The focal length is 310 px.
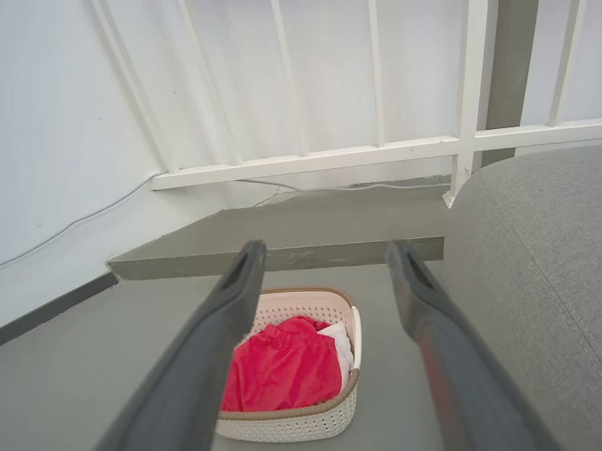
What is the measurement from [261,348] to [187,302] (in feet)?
1.139

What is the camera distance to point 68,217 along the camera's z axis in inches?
32.79

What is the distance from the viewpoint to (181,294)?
859 millimetres

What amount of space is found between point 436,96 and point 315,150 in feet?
1.252

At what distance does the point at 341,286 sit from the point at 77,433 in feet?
1.964

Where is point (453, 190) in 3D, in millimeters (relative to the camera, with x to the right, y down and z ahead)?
(415, -96, 812)

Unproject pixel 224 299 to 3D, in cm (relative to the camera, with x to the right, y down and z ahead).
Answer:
(-2.0, 2.0, 8.4)

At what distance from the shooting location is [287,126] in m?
0.975

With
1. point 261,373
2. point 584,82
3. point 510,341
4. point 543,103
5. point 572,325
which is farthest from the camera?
point 543,103

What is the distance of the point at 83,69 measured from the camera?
74.1 centimetres

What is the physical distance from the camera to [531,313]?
0.865 ft

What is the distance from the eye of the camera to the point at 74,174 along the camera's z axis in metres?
0.807

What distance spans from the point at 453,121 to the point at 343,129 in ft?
1.039

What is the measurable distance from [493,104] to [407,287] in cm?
101.9

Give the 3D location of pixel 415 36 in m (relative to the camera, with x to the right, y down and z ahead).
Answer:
(0.297, -0.488, 0.768)

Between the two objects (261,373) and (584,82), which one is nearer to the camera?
(261,373)

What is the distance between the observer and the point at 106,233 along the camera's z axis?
2.963 ft

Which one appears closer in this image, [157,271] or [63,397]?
[63,397]

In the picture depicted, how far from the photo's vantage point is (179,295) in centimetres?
85.7

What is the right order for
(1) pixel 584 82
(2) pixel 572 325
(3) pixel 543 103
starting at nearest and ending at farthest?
(2) pixel 572 325
(1) pixel 584 82
(3) pixel 543 103

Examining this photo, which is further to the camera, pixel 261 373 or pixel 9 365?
pixel 9 365

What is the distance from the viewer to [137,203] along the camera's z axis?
91.9cm

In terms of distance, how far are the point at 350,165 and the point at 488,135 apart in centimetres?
33.6
